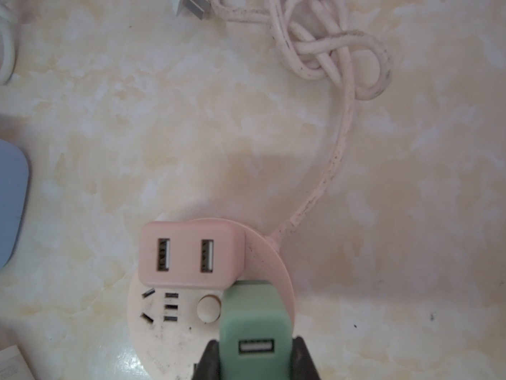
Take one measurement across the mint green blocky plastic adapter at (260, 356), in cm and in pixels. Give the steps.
Physical span ≈ 2.2 cm
Edges: (219, 356), (290, 356)
Apparent span = 290 − 219 = 71 px
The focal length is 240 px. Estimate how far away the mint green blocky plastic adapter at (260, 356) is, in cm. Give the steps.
Depth = focal length × physical span ÷ apparent span = 240 × 2.2 ÷ 71 = 7.4 cm
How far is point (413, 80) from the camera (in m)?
0.169
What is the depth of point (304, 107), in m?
0.174
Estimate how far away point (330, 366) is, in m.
0.162
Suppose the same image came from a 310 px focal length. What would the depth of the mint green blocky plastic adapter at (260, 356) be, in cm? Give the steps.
Depth = focal length × physical span ÷ apparent span = 310 × 2.2 ÷ 71 = 9.6 cm
